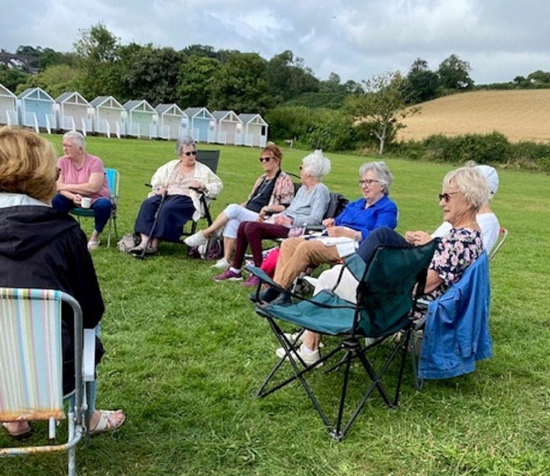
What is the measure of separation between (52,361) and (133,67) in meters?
54.8

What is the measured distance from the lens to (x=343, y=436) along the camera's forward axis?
241 cm

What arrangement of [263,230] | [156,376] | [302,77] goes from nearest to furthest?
1. [156,376]
2. [263,230]
3. [302,77]

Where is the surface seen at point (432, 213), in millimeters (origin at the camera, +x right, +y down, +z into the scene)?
(3349, -526, 10633)

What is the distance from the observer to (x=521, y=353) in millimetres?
3564

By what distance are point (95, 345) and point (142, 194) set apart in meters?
7.91

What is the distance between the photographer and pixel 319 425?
2514mm

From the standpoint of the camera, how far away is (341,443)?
93.9 inches

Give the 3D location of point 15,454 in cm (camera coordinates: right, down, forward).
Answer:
(-84, 70, 162)

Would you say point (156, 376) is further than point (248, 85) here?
No

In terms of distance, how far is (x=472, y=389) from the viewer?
2988 millimetres

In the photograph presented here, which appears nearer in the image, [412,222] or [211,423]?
[211,423]

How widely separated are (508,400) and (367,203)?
76.4 inches

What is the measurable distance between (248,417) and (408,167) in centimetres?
2669

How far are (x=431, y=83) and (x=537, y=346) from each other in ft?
227

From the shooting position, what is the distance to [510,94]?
58.0 meters

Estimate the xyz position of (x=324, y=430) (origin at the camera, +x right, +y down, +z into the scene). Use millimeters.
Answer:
(246, 951, 2469)

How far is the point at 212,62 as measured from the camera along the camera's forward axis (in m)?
52.9

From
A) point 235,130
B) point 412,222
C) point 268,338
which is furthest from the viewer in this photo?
point 235,130

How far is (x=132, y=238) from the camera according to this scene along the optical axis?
18.4ft

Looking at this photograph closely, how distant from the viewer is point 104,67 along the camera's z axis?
5497 cm

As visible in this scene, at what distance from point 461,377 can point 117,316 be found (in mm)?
2474
